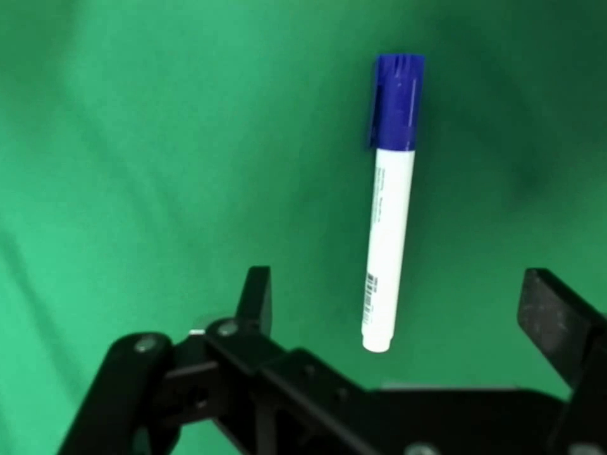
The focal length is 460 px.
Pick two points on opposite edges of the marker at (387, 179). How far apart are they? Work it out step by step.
Real size ≈ 13.3 cm
Endpoints: (370, 351), (401, 54)
Apparent size = √((401 - 370)² + (351 - 54)²) = 299 px
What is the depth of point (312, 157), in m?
0.201
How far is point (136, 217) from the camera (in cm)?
20.6
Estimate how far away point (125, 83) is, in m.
0.188
